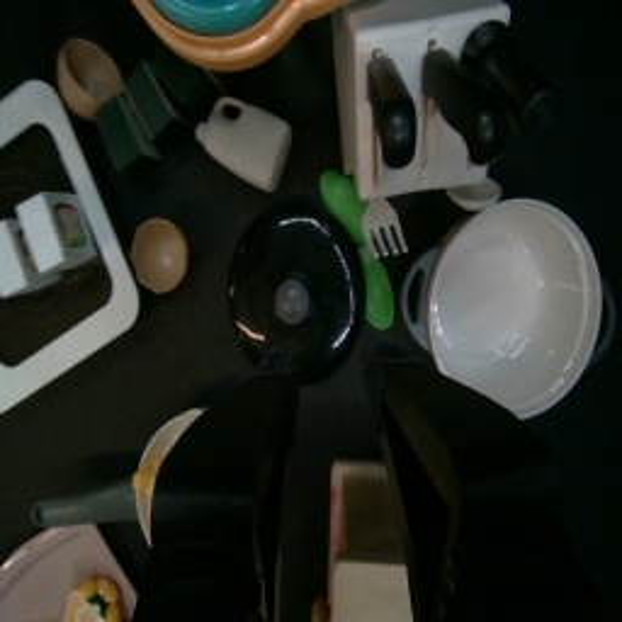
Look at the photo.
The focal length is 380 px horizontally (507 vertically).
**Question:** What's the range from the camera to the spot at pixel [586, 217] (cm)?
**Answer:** 30.9 centimetres, roughly.

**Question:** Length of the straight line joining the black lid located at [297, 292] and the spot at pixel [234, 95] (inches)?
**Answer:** 4.9 inches or so.

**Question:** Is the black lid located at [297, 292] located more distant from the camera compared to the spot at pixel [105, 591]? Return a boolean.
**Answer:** false

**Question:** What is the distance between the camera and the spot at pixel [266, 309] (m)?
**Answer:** About 0.311 metres from the camera.

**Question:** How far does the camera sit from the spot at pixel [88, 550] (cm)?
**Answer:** The camera is 34.5 centimetres from the spot at pixel [88, 550].

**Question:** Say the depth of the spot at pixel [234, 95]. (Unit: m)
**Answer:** About 0.296 metres from the camera.

